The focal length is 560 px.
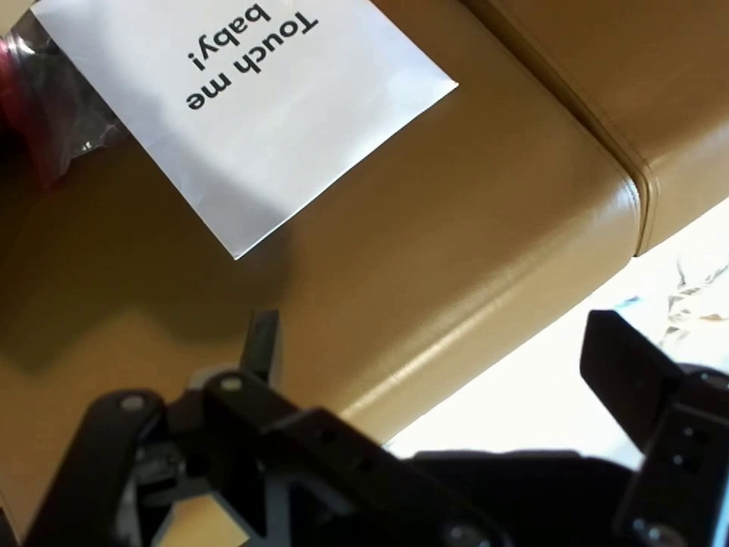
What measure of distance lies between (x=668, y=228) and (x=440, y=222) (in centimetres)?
21.1

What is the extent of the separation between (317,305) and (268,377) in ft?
1.013

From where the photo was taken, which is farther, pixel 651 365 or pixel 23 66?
pixel 23 66

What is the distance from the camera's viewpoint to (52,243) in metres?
0.490

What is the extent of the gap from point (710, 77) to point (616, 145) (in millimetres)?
87

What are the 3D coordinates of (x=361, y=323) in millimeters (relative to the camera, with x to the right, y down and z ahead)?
(-3, 38, 429)

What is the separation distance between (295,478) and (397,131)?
411 mm

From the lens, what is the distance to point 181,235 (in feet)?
1.534

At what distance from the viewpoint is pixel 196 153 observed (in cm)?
46.9

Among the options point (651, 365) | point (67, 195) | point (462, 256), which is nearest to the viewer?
point (651, 365)

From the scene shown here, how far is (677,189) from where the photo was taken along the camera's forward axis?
0.465 meters

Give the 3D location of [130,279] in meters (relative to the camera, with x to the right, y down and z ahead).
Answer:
(-0.198, 0.005, 0.462)

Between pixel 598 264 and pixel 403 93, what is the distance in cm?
22.1

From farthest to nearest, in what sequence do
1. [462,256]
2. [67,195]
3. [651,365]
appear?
[67,195] → [462,256] → [651,365]

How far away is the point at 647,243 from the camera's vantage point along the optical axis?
19.79 inches

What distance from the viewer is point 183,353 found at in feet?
1.417

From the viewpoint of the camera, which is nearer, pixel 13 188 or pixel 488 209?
pixel 488 209

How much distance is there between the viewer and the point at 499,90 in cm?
47.0

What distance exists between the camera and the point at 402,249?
44.2 centimetres

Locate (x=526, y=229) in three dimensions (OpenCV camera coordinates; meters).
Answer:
(0.125, -0.034, 0.440)

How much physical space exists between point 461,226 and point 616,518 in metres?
0.375

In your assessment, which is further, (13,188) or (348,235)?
(13,188)

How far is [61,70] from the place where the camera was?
50.8 cm
